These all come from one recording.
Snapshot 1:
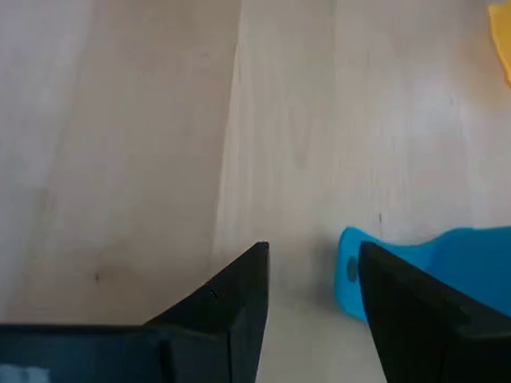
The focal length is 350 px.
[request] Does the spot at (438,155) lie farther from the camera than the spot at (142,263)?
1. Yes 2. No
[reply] 1.
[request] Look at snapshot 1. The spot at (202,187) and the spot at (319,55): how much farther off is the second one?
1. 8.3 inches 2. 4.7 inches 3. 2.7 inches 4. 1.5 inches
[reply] 4.
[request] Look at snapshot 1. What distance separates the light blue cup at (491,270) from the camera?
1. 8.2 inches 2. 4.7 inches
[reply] 2.
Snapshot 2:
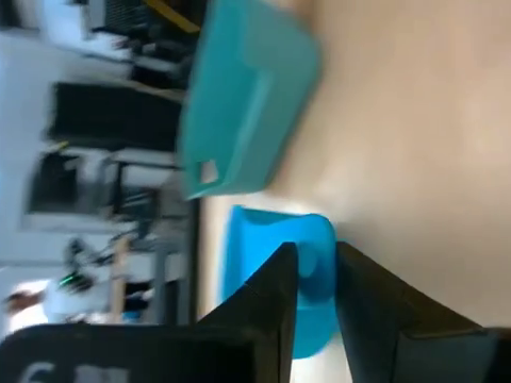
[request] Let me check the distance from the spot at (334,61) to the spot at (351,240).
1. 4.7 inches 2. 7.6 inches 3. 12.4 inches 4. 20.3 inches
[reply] 1.
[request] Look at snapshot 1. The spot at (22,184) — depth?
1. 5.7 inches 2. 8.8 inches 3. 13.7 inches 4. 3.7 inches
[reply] 4.
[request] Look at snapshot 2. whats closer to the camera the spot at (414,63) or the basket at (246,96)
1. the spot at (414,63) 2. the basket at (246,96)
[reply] 1.
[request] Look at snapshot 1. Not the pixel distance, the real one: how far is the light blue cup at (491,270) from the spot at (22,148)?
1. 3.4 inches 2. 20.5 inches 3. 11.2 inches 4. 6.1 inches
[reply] 4.
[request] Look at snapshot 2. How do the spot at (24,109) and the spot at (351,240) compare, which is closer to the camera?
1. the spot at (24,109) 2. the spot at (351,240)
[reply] 2.
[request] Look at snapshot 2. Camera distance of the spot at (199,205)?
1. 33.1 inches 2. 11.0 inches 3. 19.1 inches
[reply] 3.
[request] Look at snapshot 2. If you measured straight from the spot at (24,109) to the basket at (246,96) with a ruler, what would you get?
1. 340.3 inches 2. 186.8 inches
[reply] 2.
